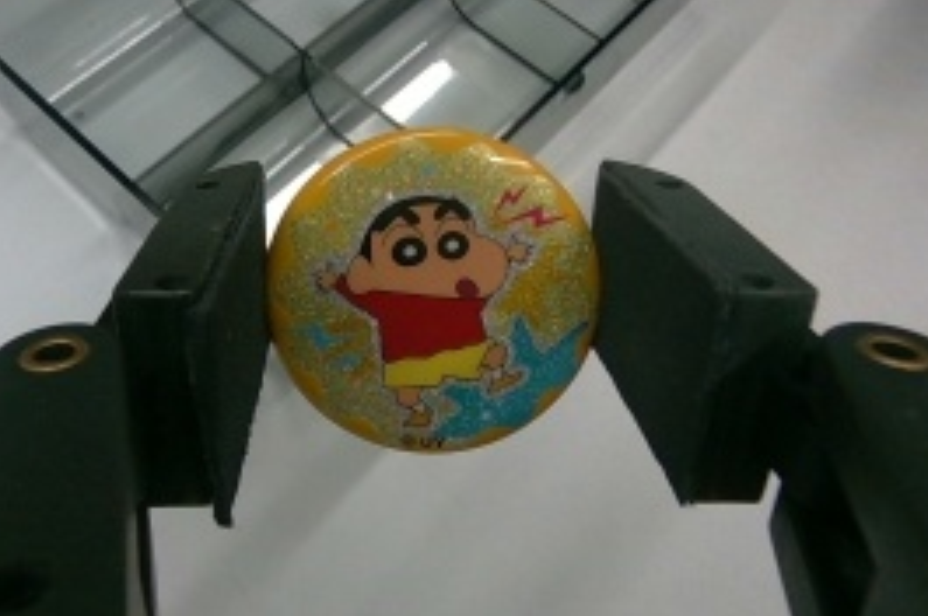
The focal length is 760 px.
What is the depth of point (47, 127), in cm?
17.7
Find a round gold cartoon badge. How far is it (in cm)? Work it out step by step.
Pixel: (432, 250)
Endpoints: (271, 290), (597, 290)
Apparent span = 597 - 271 = 326 px
True span ~ 3.9 cm
Depth = focal length * true span / apparent span = 760 * 3.9 / 326 = 9.1 cm
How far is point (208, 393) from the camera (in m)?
0.073
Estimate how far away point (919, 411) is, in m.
0.060
